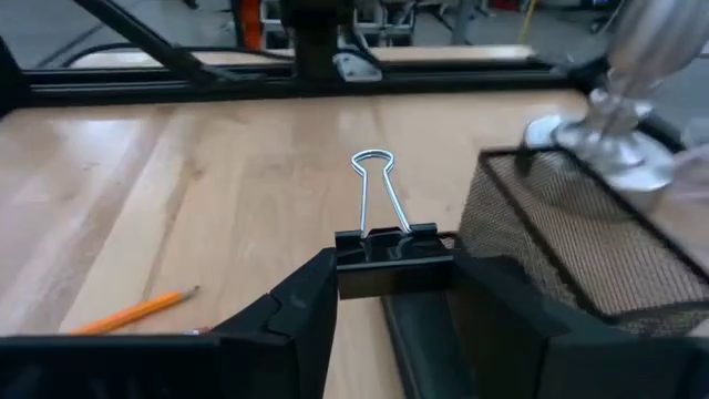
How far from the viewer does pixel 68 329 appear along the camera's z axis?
21.2 centimetres

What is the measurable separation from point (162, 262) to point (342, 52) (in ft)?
1.085

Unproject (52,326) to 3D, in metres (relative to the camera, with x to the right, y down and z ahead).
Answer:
(-0.184, 0.076, 0.213)

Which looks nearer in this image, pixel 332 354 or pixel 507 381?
pixel 507 381

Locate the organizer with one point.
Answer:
(576, 239)

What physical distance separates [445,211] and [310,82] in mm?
251

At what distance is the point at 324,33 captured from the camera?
0.420m

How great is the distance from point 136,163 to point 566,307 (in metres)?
0.376

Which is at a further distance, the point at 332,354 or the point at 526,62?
the point at 526,62

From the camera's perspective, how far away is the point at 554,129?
0.336m

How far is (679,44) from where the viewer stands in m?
0.237

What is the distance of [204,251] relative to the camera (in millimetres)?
261

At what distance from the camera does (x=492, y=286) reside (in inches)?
2.95

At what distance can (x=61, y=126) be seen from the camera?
0.388 m

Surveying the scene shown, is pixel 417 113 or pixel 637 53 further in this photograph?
pixel 417 113

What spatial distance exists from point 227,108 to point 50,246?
23.5 centimetres

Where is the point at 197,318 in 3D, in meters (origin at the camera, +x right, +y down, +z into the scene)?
(-0.098, 0.073, 0.220)

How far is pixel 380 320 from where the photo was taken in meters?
0.223
